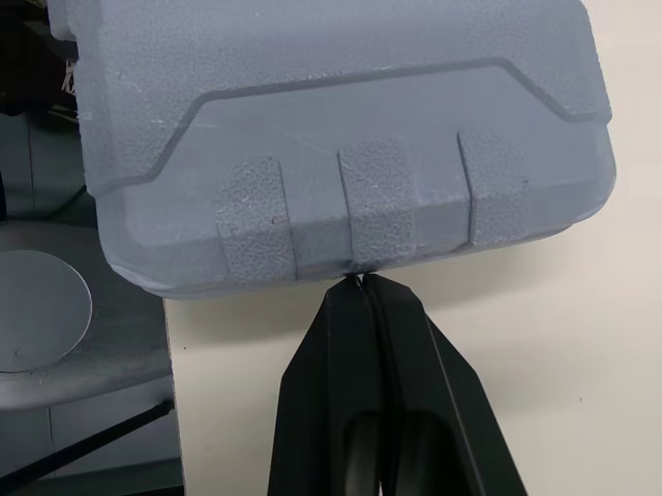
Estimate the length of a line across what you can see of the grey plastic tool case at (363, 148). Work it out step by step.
Real size ≈ 11.4 cm
Edge pixels: (84, 148), (610, 148)
Size in the image = 610 - 84 = 526 px
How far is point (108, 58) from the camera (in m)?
0.08
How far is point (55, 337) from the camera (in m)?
0.20
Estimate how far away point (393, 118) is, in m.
0.08
